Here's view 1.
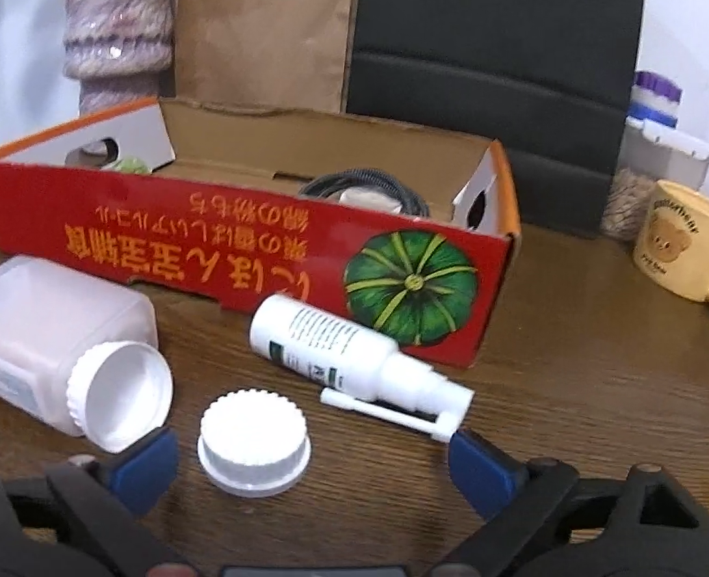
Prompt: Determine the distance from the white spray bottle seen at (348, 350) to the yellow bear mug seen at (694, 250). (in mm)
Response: 323mm.

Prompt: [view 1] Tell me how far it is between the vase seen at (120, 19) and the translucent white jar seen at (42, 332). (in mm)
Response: 414mm.

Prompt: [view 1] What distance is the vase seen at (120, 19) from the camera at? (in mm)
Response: 410mm.

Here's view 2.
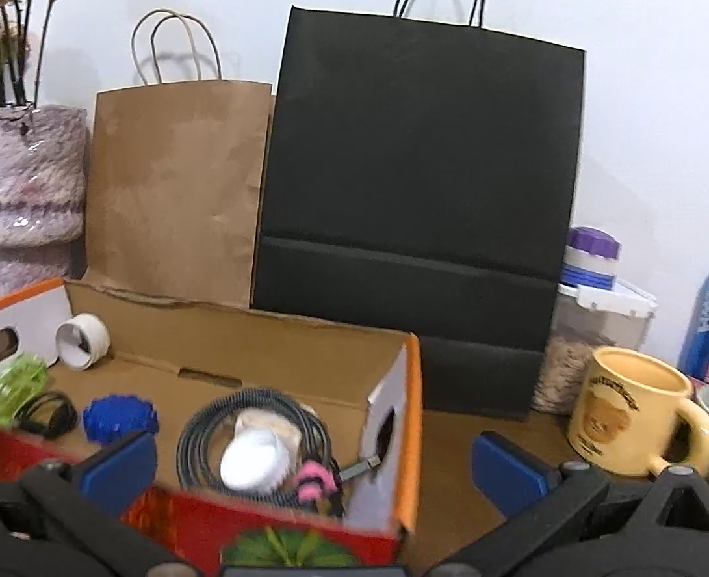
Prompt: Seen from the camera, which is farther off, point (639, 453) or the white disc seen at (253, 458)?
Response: Point (639, 453).

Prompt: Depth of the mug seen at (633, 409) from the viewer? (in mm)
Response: 316mm.

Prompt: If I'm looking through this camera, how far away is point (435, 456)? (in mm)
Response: 337mm.

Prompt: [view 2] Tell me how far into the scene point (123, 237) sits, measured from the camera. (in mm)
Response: 453mm.

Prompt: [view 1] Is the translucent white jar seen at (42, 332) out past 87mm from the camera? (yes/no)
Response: Yes.

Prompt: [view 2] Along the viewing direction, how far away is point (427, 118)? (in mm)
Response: 367mm.

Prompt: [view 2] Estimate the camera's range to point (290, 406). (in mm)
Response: 289mm.

